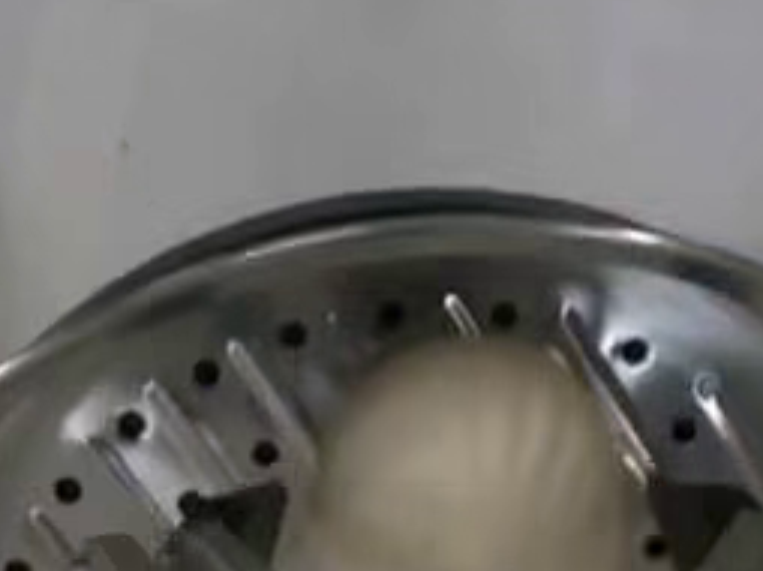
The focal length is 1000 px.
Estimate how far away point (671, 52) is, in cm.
38.7
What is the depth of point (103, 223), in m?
0.377
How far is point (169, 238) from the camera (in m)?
0.379
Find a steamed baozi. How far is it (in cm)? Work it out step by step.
Position in the image: (455, 464)
Opposite edges: (320, 465), (617, 458)
Size in the image = √((617 - 320)² + (465 - 458)²) = 297 px
Physical size ≈ 6.9 cm
Depth = focal length · physical size / size in the image = 1000 · 6.9 / 297 = 23.2 cm
